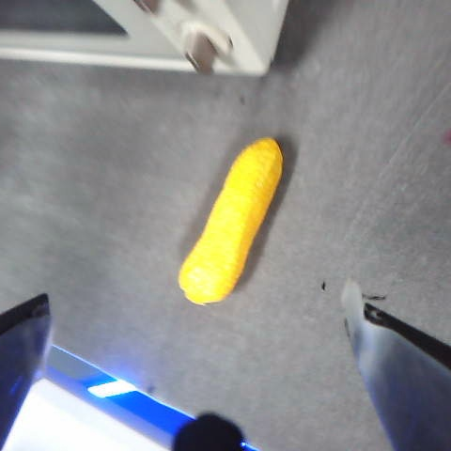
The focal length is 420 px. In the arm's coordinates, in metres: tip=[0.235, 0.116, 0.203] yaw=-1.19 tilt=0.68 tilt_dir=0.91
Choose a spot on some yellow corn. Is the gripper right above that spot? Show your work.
Yellow corn: pixel (210, 272)
Spot straight below the gripper: (301, 310)
Error right in the picture ≈ -0.058 m
Error up in the picture ≈ 0.027 m
Picture right, in the arm's axes = (cos(yaw), sin(yaw)) = (cos(-1.19), sin(-1.19)) = (0.372, -0.928)
Picture up, in the arm's axes = (-sin(yaw), cos(yaw)) = (0.928, 0.372)
Move = error right · picture right + error up · picture up = -0.058 · (0.372, -0.928) + 0.027 · (0.928, 0.372) = (0.003, 0.064) m
Goal = tip + move = (0.235, 0.116) + (0.003, 0.064) = (0.238, 0.180) m
Length of the move = √(0.003² + 0.064²) = 0.064 m
Lined up (within 0.02 m)? 0.064 ≥ 0.02, so no
